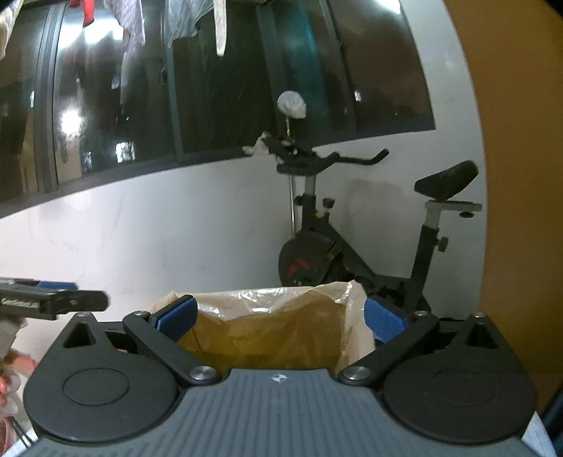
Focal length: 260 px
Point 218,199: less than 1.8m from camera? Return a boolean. true
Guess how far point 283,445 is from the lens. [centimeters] roughly 3.5cm
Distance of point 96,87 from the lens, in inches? roughly 36.6in
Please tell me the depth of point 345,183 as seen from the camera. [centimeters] roughly 131.0cm
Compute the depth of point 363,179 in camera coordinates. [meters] roughly 1.216m
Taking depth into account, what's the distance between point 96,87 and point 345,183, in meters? roughly 1.407m
